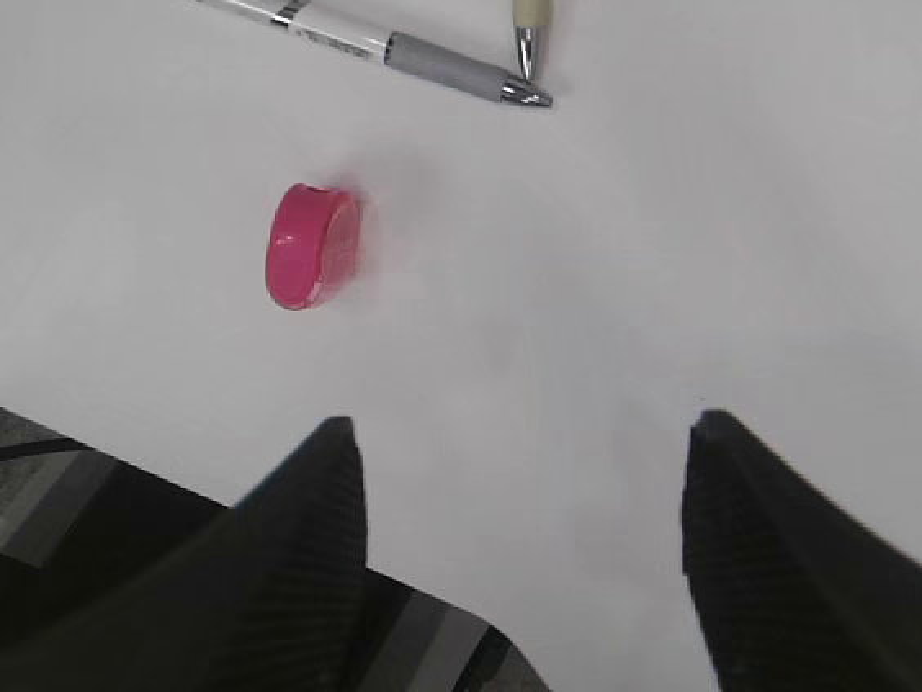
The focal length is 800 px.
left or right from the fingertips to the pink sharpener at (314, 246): Left
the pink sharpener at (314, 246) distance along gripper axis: 14 centimeters
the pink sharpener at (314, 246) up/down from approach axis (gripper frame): Down by 3 centimeters
